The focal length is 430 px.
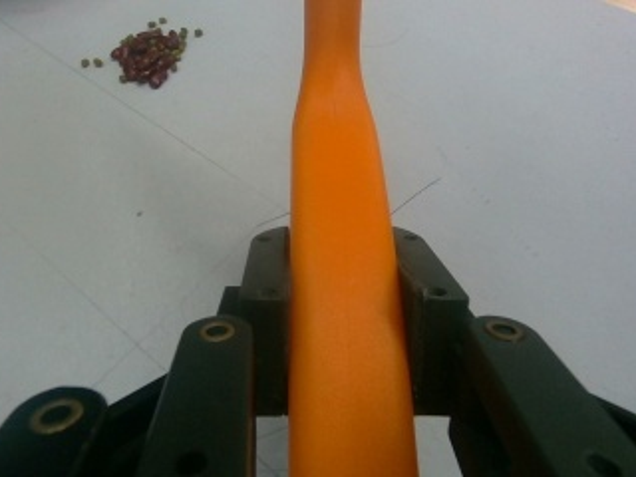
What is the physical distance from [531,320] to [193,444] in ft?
0.592

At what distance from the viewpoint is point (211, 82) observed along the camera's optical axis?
0.866 feet

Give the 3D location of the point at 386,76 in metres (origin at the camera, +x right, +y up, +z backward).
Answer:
(0.043, 0.102, -0.275)

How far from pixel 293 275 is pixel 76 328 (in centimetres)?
13.5

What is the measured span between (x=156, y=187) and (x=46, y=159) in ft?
0.212

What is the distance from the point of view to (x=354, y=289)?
0.286ft

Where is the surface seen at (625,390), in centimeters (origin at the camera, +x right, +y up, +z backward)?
(12.4, -6.1, -18.0)

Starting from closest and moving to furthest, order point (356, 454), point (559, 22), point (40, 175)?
point (356, 454) < point (40, 175) < point (559, 22)

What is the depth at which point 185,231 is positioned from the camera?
20.7cm

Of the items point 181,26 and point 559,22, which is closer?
point 181,26

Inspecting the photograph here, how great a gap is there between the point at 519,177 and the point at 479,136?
0.034 meters

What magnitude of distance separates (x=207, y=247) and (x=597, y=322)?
178 millimetres

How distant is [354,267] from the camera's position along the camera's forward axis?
0.090 m

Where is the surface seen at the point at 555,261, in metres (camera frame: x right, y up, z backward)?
(0.112, -0.011, -0.210)

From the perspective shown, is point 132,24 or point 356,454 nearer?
point 356,454

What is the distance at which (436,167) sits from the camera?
0.776ft

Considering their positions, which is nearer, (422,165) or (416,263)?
(416,263)

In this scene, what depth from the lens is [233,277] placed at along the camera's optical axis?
196 millimetres

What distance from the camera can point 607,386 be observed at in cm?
18.0

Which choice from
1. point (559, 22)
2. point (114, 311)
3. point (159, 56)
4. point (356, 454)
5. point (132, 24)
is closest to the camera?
point (356, 454)

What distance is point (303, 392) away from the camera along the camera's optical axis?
0.076m

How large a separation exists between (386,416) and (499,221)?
0.171m

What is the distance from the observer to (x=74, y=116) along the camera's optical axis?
242 mm
